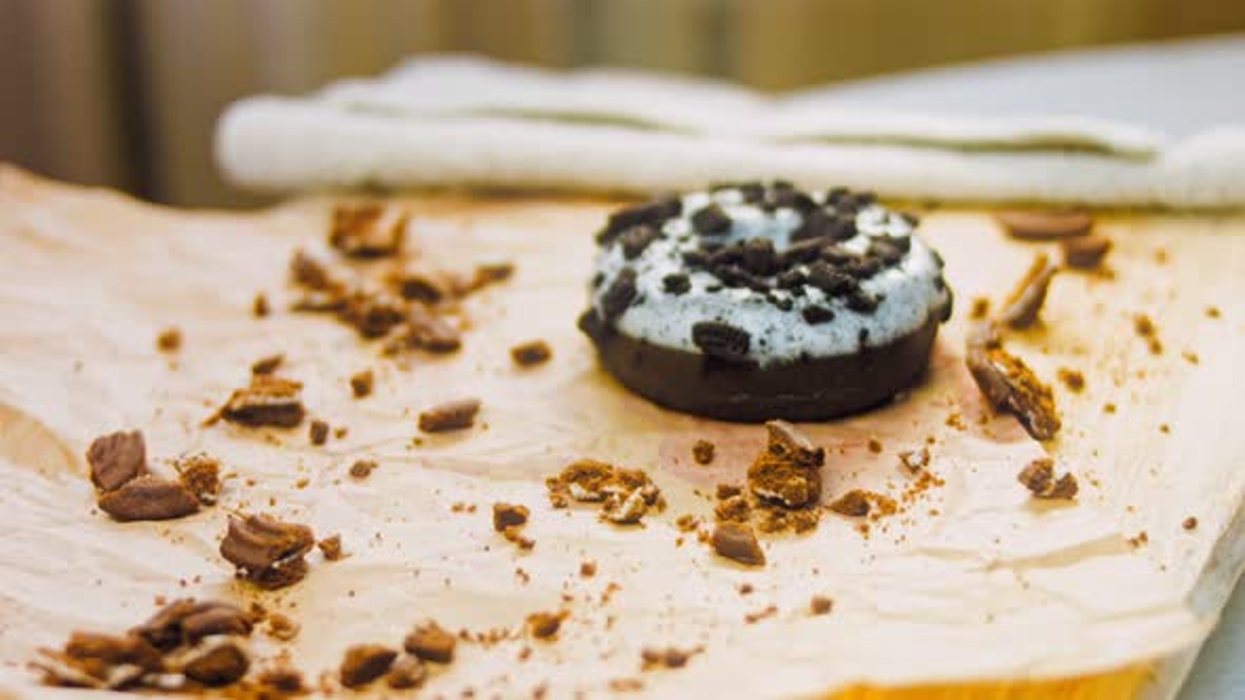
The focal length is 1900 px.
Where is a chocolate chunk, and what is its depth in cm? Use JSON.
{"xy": [148, 500], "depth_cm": 41.0}
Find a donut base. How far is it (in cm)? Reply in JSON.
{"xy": [769, 382], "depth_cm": 43.9}
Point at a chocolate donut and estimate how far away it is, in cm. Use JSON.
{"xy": [767, 300], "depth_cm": 44.0}
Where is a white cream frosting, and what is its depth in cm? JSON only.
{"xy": [752, 308], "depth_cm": 44.0}
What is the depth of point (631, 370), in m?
0.456
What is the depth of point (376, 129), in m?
0.590
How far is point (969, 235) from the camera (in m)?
0.543
